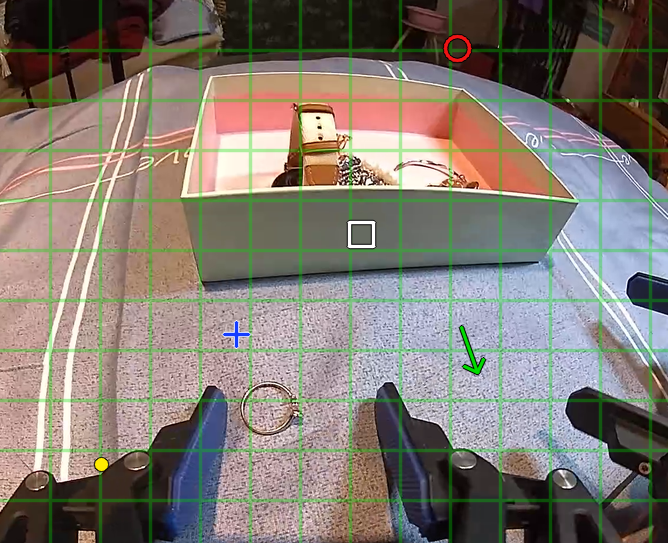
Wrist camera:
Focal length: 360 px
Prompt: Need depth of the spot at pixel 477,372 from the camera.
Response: 14.0 centimeters

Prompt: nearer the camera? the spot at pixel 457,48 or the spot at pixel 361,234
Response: The spot at pixel 361,234

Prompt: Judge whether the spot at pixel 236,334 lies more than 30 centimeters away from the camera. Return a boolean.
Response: False

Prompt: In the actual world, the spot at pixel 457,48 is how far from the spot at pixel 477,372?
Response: 323.5 centimeters

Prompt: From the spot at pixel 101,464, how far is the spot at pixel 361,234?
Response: 14.0 centimeters

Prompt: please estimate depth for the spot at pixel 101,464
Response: 9.6 centimeters

